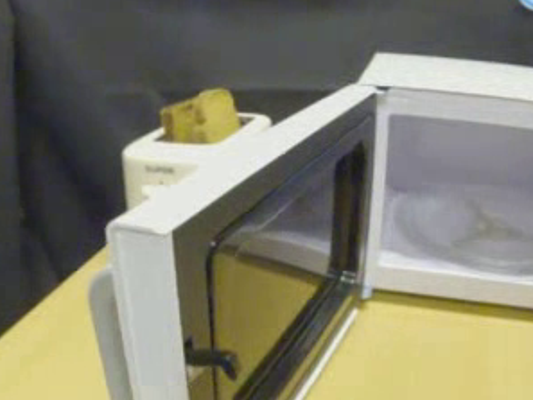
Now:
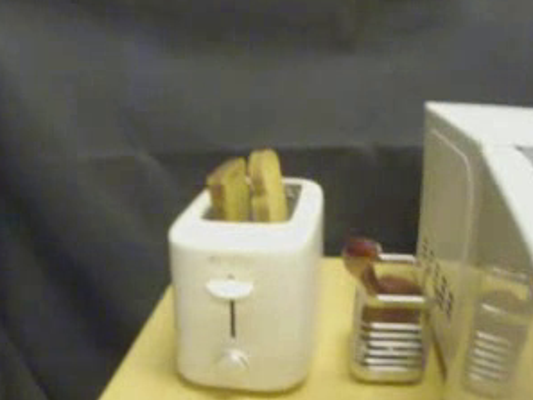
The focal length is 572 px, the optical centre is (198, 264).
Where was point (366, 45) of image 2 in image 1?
[344, 3]
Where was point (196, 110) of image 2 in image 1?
[195, 57]
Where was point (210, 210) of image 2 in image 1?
[163, 134]
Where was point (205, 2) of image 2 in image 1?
out of view
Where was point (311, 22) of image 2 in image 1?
out of view
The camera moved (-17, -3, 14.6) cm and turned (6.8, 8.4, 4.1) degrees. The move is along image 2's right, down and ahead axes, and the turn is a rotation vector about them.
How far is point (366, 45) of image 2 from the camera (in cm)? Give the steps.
Match in image 1: (344, 3)
Lens distortion: too large to triangulate
Depth by eye ≈ 77.5 cm
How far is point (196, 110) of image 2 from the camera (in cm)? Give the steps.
Match in image 1: (195, 57)
Lens distortion: too large to triangulate
Depth by eye ≈ 81.9 cm
